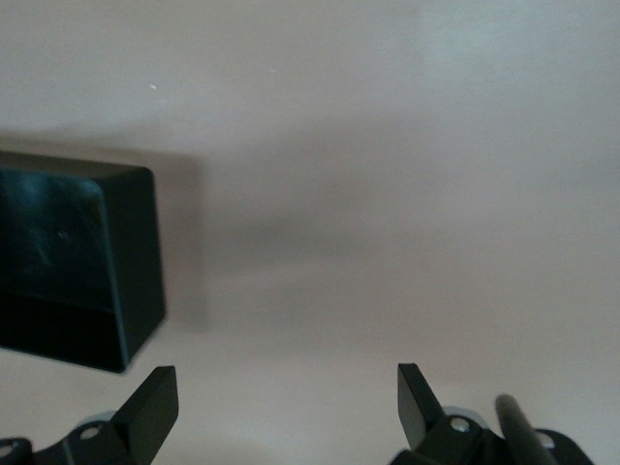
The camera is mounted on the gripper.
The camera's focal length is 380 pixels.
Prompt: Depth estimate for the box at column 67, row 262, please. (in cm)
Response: 50.7 centimetres

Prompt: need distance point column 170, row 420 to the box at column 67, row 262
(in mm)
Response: 460 millimetres

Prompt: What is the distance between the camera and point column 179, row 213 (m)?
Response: 0.476 metres

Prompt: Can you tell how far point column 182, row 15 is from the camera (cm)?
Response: 39.2 centimetres

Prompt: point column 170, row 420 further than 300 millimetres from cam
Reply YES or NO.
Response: NO

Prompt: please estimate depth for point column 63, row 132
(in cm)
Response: 47.0 centimetres

